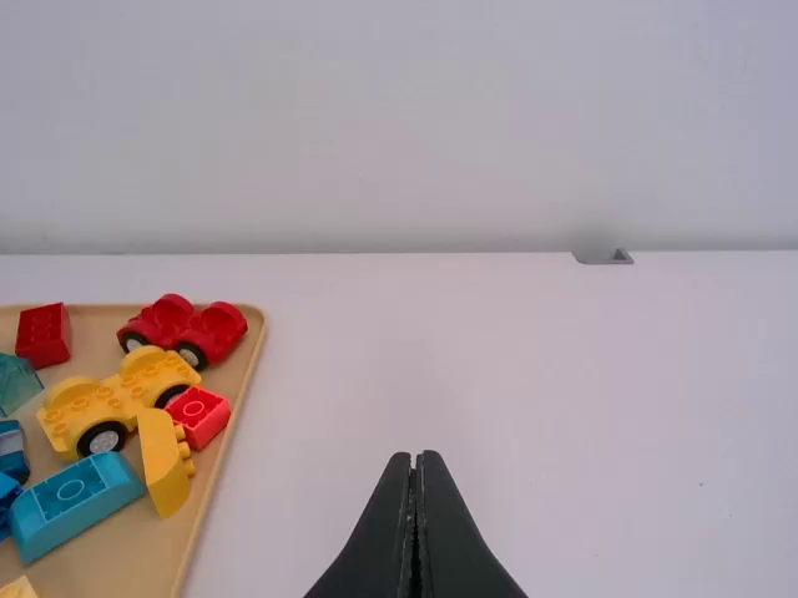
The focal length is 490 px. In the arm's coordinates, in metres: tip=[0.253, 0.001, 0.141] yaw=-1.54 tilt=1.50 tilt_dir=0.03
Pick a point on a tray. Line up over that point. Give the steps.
Tray: at (137, 550)
Going straight down, the gripper lands: below the image
Gap right in the image ≈ -0.152 m
Gap up in the image ≈ 0.098 m
Image right, in the arm's axes = (cos(yaw), sin(yaw)) = (cos(-1.54), sin(-1.54)) = (0.031, -1.000)
Image up, in the arm's axes = (-sin(yaw), cos(yaw)) = (1.000, 0.031)
Move = gap right · image right + gap up · image up = -0.152 · (0.031, -1.000) + 0.098 · (1.000, 0.031) = (0.093, 0.155) m
Goal = tip + move = (0.253, 0.001) + (0.093, 0.155) = (0.346, 0.156) m
Length of the move = √(0.093² + 0.155²) = 0.181 m
Already lined up (within 0.02 m)? 0.181 ≥ 0.02, so no
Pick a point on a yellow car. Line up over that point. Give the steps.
Yellow car: at (101, 405)
Going straight down, the gripper lands: below the image
Gap right in the image ≈ -0.209 m
Gap up in the image ≈ 0.185 m
Image right, in the arm's axes = (cos(yaw), sin(yaw)) = (cos(-1.54), sin(-1.54)) = (0.031, -1.000)
Image up, in the arm's axes = (-sin(yaw), cos(yaw)) = (1.000, 0.031)
Move = gap right · image right + gap up · image up = -0.209 · (0.031, -1.000) + 0.185 · (1.000, 0.031) = (0.179, 0.215) m
Goal = tip + move = (0.253, 0.001) + (0.179, 0.215) = (0.432, 0.216) m
Length of the move = √(0.179² + 0.215²) = 0.280 m
Already lined up (within 0.02 m)? 0.280 ≥ 0.02, so no
